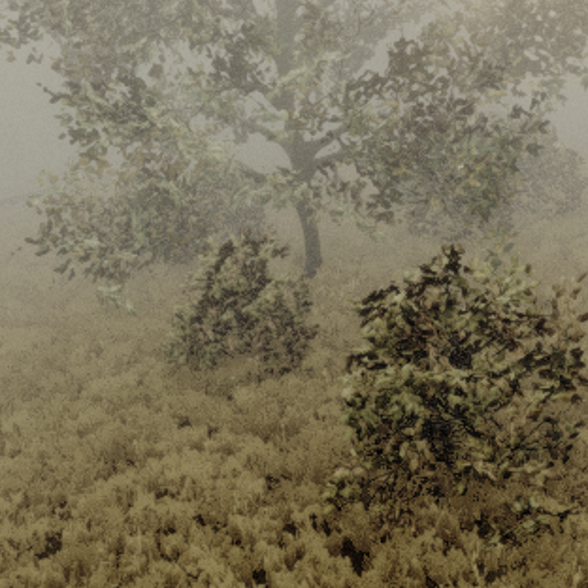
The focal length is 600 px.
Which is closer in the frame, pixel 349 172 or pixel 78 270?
pixel 78 270

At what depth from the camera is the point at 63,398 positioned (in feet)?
35.0

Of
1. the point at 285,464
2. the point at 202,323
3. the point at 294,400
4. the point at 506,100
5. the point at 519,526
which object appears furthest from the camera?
the point at 506,100

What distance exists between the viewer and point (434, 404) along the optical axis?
6.56 m

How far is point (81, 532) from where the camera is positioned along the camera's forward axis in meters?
7.52

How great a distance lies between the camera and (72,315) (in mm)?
16159

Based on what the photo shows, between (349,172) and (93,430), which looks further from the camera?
(349,172)

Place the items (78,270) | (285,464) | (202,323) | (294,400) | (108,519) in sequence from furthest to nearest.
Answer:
(78,270)
(202,323)
(294,400)
(285,464)
(108,519)

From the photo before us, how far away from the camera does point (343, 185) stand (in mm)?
12474

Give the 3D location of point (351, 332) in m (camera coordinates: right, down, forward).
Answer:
(1.17, 0.77, 12.01)

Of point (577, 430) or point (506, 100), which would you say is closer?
point (577, 430)

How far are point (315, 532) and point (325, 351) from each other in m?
4.83

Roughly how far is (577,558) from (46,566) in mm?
5777

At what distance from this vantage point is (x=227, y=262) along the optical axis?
10651 millimetres

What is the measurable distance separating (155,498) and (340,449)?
2.57 m

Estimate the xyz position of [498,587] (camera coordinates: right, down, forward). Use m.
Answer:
(2.12, 3.02, 6.17)

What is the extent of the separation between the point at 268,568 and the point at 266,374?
542cm

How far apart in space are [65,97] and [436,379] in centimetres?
837

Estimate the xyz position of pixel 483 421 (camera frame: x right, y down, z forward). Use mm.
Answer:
(2096, 1401, 6575)

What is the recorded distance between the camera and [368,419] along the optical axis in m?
6.32

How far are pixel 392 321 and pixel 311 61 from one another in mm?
7349
